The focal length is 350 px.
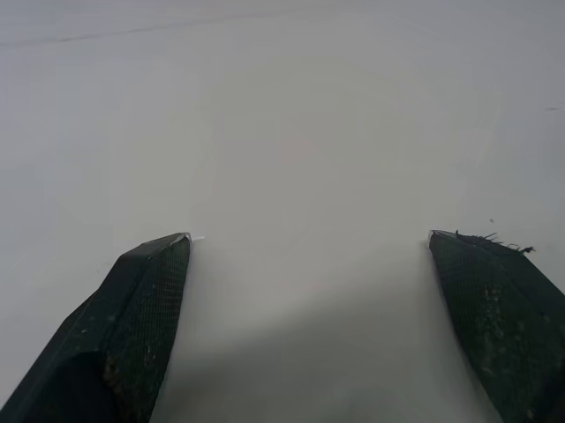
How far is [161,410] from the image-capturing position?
7.9 centimetres

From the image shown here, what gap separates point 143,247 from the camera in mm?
84

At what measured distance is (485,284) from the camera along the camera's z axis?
0.073m

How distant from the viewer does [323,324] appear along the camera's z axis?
0.308 ft

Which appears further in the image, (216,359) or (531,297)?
(216,359)

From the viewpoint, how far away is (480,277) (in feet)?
0.245

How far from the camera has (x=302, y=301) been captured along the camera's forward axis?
0.319 feet

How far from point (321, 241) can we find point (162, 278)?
0.165 feet

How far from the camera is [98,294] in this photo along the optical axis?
65 millimetres

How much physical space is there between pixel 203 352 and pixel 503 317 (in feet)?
0.225

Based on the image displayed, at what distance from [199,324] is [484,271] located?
7.0 cm

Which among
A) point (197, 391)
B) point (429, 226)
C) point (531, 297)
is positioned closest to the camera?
point (531, 297)

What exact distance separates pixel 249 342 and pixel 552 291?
67mm

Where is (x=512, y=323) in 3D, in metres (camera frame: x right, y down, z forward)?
(0.043, 0.021, 0.064)

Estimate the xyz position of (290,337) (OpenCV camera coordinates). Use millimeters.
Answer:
(2, 33, 92)

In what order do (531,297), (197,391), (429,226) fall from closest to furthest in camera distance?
1. (531,297)
2. (197,391)
3. (429,226)

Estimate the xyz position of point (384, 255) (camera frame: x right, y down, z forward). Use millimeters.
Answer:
(31, 13, 107)

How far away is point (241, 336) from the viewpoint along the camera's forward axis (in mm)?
92

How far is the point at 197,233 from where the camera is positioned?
111mm

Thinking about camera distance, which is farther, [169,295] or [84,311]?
[169,295]
